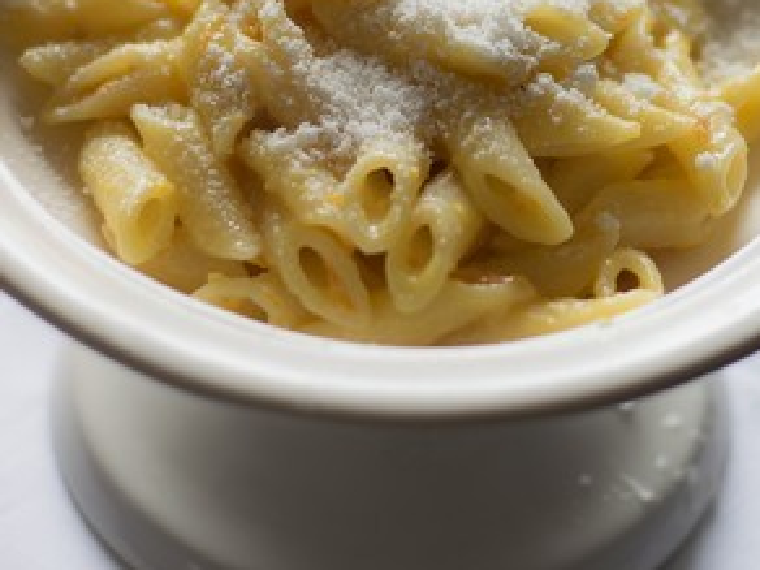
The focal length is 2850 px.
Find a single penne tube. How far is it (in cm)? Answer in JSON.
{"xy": [435, 313], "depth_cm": 52.9}
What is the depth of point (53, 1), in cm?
57.0
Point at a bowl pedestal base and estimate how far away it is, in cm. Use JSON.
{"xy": [383, 508], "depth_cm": 54.9}
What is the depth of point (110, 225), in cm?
53.3
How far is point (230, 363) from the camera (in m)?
0.480
